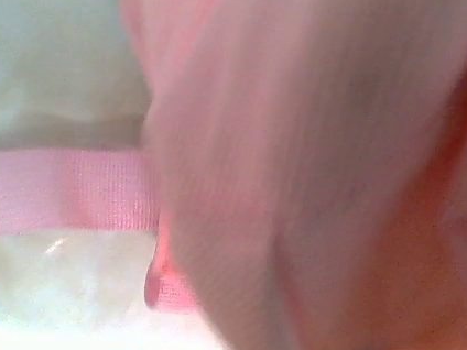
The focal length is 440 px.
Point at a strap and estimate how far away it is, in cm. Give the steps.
Location: (36, 189)
Edge pixels: (29, 149), (35, 231)
Apparent span = √((35 − 29)² + (231 − 149)²) = 82 px
True span ≈ 2.7 cm
Distance from the camera = focal length × true span / apparent span = 440 × 2.7 / 82 = 14.5 cm
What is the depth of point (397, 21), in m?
0.072
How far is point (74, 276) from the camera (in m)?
0.154
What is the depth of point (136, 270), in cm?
16.2
